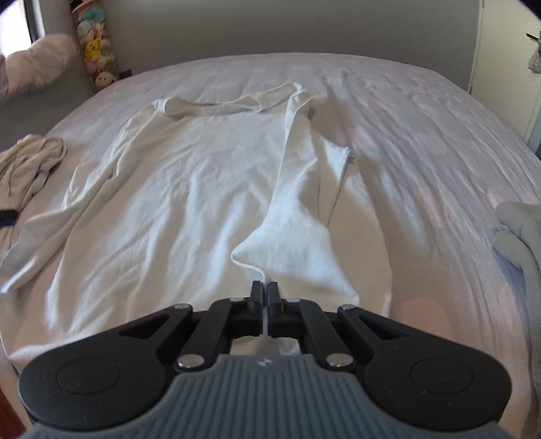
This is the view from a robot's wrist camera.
How far from the camera would you say the white shirt near (189, 188) is (mm)?
about 318 mm

What's the distance from my viewpoint to the spotted bed near (439, 142) (mm)?
about 378 mm

So how far away from us is the point at (267, 82) in this picture (mm)?
about 605 mm

how far away is the point at (394, 99) from the camera in this shot
(Unit: mm)
about 509 mm

Say how far the white shirt near (189, 188) is from the spotted bed near (439, 142). (Unit: mm)
about 446 mm

Tell me how far into the scene the point at (378, 376) sits, measured from the camera. (Unit: mm)
about 47 mm

What distance separates the point at (394, 99) from the point at (295, 56) (mm)?
about 547 mm

Please determine whether the point at (284, 131) is closer to the camera than the point at (295, 56). Reply YES or NO.
YES

